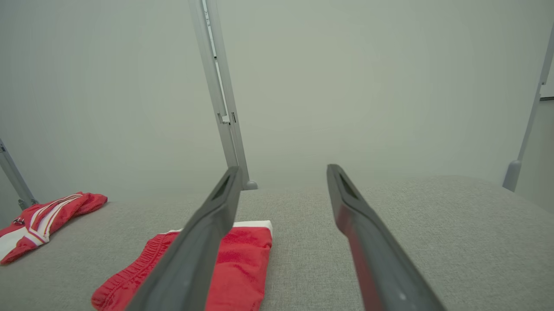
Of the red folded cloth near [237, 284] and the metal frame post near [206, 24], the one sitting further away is the metal frame post.
